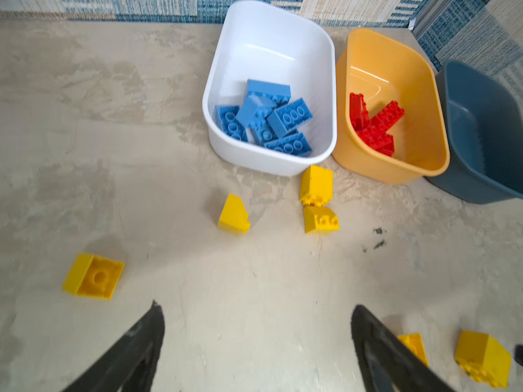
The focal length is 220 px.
<question>If the photo were mistakenly rotated 180 degrees and then flipped top-to-bottom, which side of centre would the square yellow brick @ x=482, y=357 be on, left or right? Format: JSON</question>
<answer>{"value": "left"}</answer>
<question>Looking at this photo, which side of the square yellow brick @ x=482, y=357 holds the blue brick @ x=292, y=115, right or left? Format: JSON</question>
<answer>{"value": "left"}</answer>
<question>From the camera's view, which side of the gripper is the blue brick @ x=292, y=115 not on, right or left? Format: JSON</question>
<answer>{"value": "left"}</answer>
